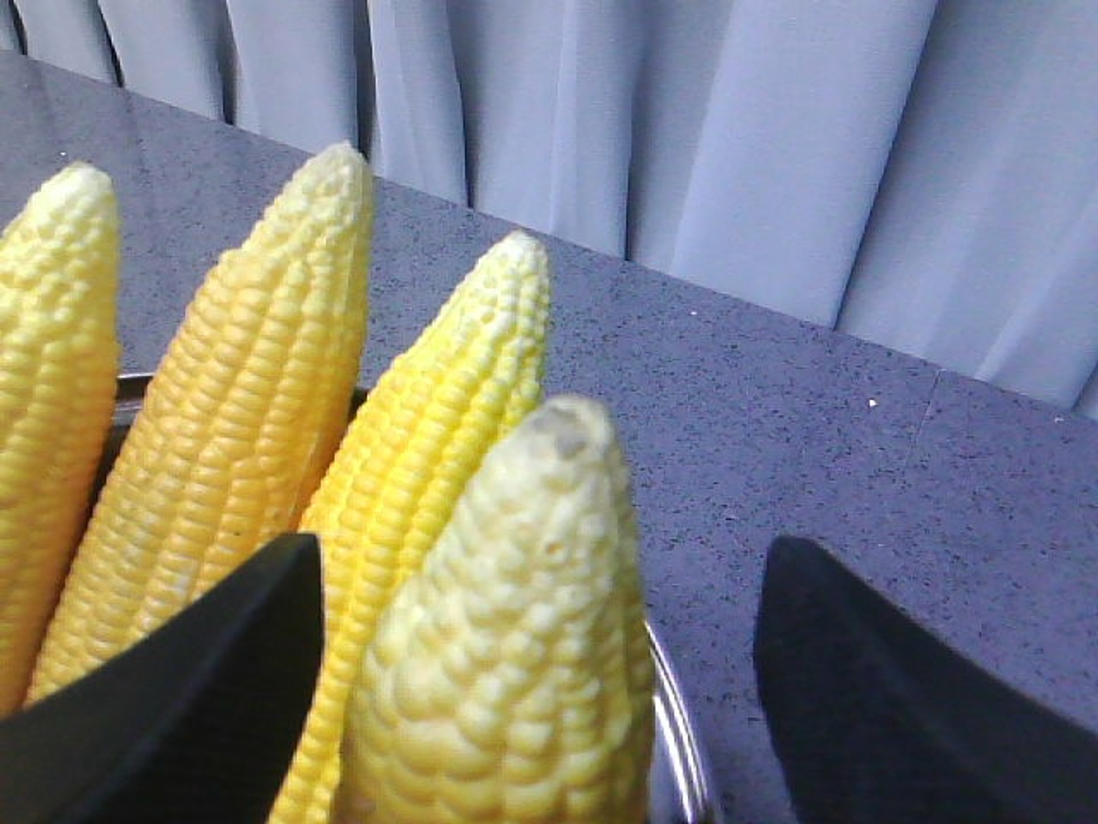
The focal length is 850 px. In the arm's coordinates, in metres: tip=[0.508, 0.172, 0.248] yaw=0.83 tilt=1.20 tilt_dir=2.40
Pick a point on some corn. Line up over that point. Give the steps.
Corn: pixel (237, 428)
Going straight down, the gripper lands at: (550, 599)
Gap right in the picture: about -0.065 m
Gap up in the picture: about 0.058 m
Picture right, in the arm's axes = (cos(yaw), sin(yaw)) = (cos(0.83), sin(0.83)) = (0.675, 0.738)
Picture up, in the arm's axes = (-sin(yaw), cos(yaw)) = (-0.738, 0.675)
Move = gap right * picture right + gap up * picture up = -0.065 * (0.675, 0.738) + 0.058 * (-0.738, 0.675) = (-0.087, -0.009) m
Target = tip + move = (0.508, 0.172) + (-0.087, -0.009) = (0.421, 0.163) m
Length of the move = sqrt((-0.087)^2 + (-0.009)^2) = 0.087 m
Already lined up (within 0.02 m)? 0.087 >= 0.02, so no
